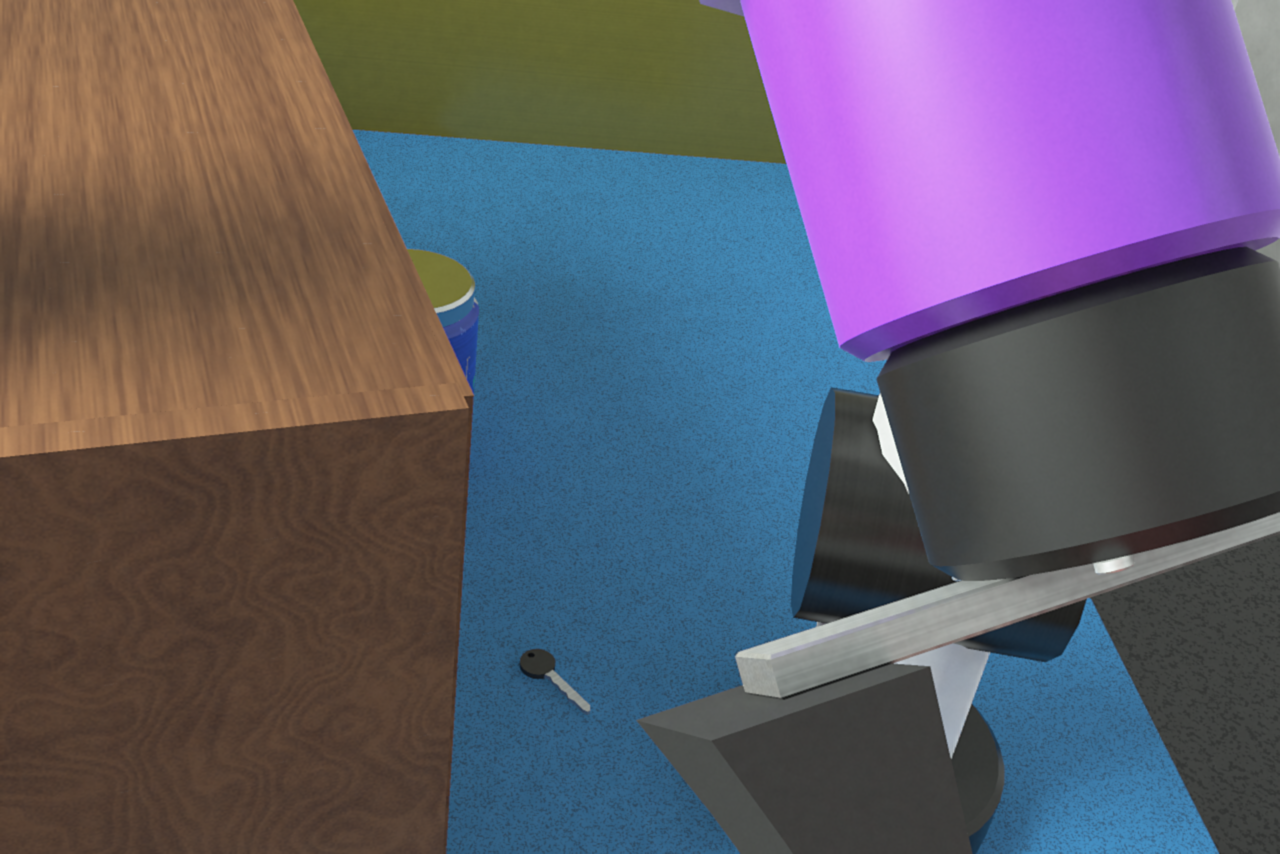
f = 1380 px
**Which of the key at (546, 670) and point (115, 759) is at the greater distance from the camera?**
the key at (546, 670)

**Point (380, 637): more than 0.9 meters from the lens or not? Write 1 for yes and 0 for no.**
0

**What distance is point (889, 632) from the camera at? Round it.**
0.18 meters

**Can you tell how far point (751, 765) is from the camera? Round it.**
0.16 meters

**Assess if point (749, 390) is at a larger distance from the camera than point (119, 818). Write 1 for yes and 0 for no.**
1

**Range to point (418, 700)? Round it.**
0.49 meters

**Can you estimate how far point (380, 637) is from the key at (546, 670)? Round it.**
0.28 meters

